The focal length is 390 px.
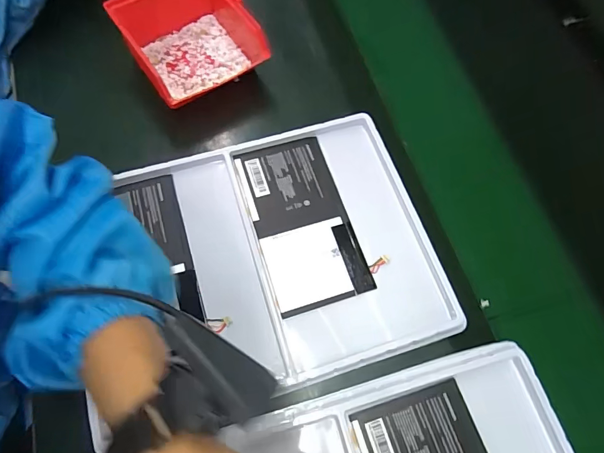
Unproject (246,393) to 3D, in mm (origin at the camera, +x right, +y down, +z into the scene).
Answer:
(-29, 88, 207)

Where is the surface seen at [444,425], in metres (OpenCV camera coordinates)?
(0.110, 0.153, 0.303)

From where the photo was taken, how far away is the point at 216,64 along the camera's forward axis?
0.45 meters

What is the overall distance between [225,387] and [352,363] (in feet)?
0.51

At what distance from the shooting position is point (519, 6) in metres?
0.76

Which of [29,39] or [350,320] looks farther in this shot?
[29,39]

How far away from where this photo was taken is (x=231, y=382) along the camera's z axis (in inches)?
8.21

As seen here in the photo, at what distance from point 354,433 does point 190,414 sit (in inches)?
6.04

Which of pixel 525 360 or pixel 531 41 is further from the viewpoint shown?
pixel 531 41

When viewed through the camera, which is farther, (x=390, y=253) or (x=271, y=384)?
(x=390, y=253)

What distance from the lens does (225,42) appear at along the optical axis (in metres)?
0.47

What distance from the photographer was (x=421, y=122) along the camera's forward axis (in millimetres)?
894

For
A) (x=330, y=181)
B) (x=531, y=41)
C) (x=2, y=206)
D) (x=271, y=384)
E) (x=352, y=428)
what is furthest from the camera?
(x=531, y=41)

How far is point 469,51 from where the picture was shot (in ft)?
2.69

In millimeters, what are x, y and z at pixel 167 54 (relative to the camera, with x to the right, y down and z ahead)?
(-157, -201, 461)

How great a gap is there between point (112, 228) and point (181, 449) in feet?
0.48

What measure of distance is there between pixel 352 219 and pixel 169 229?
179 mm

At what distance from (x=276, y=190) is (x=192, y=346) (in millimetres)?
210

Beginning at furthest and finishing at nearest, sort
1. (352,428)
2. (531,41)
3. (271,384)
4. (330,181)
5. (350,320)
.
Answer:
1. (531,41)
2. (330,181)
3. (350,320)
4. (352,428)
5. (271,384)

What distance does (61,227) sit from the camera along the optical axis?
0.25 meters

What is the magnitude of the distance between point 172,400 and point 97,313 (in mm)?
76

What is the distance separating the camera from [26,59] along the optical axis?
0.59 metres

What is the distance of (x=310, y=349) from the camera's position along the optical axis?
34.0 centimetres
